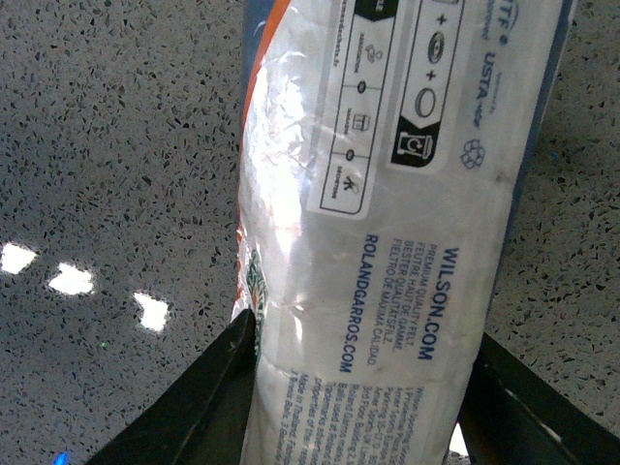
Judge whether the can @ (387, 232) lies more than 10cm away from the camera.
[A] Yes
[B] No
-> [B] No
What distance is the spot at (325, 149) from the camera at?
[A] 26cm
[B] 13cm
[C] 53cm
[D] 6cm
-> [D] 6cm
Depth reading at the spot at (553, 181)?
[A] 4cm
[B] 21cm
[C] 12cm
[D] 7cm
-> [C] 12cm
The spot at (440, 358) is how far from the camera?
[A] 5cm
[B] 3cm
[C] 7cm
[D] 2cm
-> [C] 7cm
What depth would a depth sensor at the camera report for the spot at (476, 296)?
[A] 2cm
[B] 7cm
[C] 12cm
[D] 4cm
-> [B] 7cm
